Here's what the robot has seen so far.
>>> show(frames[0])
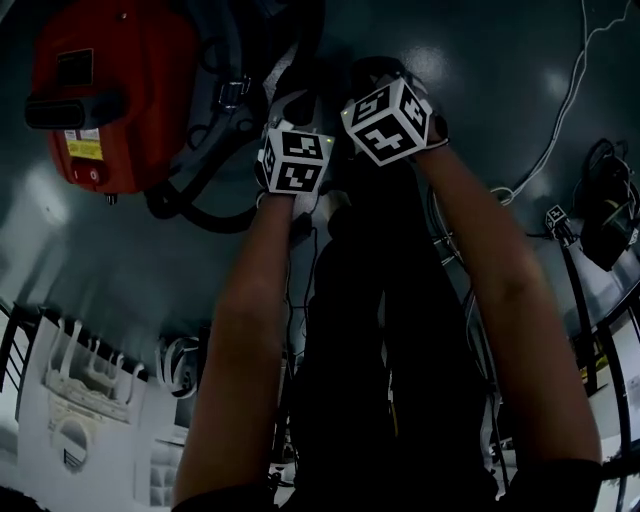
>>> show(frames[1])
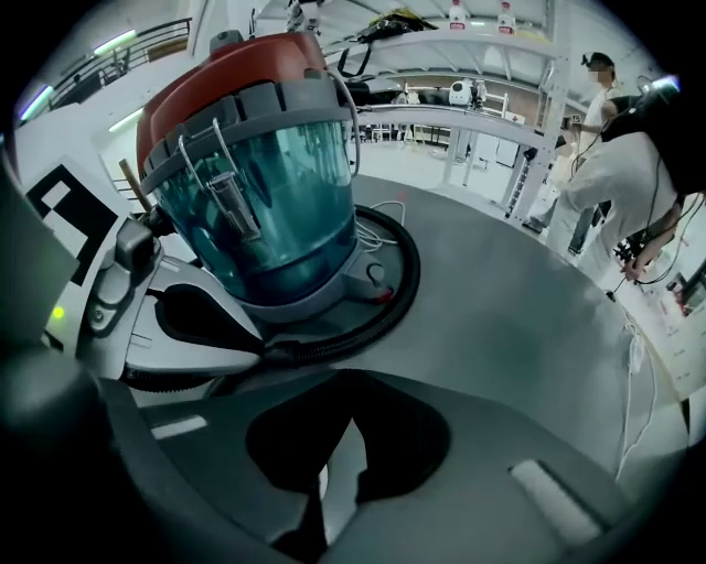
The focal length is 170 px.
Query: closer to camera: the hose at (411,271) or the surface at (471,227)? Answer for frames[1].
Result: hose at (411,271)
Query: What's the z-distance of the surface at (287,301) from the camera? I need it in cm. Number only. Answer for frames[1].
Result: 24.1
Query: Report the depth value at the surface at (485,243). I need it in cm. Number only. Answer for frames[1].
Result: 44.0
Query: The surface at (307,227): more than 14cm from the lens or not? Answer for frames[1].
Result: yes
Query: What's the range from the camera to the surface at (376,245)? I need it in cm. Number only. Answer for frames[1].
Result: 45.2
